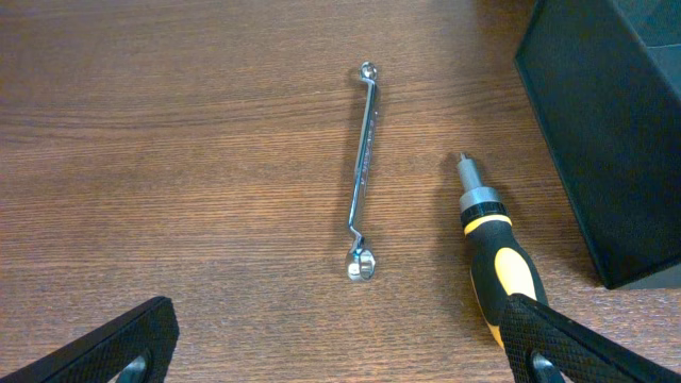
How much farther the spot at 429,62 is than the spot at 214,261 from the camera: 3 in.
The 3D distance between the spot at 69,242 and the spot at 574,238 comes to 12 in.
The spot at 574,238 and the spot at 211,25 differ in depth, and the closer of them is the spot at 574,238.
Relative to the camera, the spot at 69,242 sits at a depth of 9 in.
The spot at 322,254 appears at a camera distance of 8 in.
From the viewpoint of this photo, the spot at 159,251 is 8 in away.
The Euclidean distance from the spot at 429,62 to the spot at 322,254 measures 7 in.
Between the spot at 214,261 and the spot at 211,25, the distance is 9 in.
